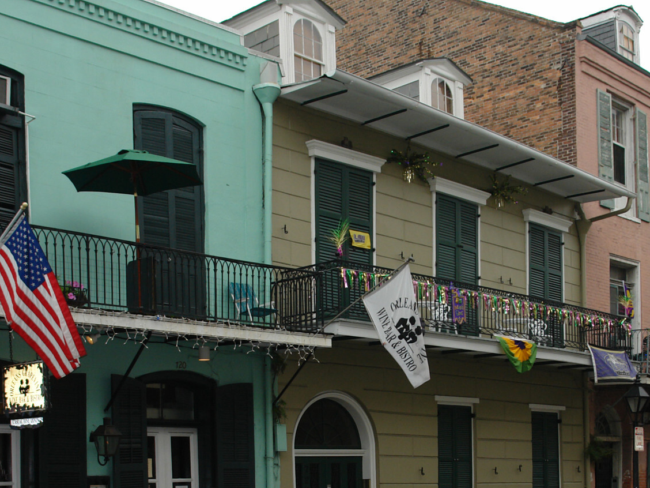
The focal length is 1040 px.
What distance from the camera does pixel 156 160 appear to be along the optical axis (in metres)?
12.6

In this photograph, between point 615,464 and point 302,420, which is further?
point 615,464

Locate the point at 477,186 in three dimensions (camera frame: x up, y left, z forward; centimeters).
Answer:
(109, -290, 1959)

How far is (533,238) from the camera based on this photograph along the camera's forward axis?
20.7 meters

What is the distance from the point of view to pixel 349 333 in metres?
15.2

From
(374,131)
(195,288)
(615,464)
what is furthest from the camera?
(615,464)

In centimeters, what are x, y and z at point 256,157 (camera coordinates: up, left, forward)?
(129, 101, 1580)

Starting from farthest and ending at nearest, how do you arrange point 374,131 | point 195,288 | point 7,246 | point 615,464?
point 615,464, point 374,131, point 195,288, point 7,246

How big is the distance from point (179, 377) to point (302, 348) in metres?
1.74

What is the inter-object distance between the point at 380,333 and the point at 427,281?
259 cm

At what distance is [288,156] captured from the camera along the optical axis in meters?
16.2

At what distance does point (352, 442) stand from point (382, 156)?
4.86 m

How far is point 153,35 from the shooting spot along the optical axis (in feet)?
49.1

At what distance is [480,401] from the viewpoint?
18.8 metres

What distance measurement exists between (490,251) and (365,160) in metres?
3.79

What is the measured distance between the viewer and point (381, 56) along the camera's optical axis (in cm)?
2550

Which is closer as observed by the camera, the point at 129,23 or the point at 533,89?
the point at 129,23

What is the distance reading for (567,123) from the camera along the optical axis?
21.9 meters

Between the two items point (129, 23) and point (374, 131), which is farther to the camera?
point (374, 131)

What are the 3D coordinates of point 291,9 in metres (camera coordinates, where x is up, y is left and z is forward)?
(3.71, 0.52, 16.80)

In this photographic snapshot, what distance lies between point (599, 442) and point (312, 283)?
983 cm

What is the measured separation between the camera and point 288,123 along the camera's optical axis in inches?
642

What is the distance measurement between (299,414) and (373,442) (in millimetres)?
1684
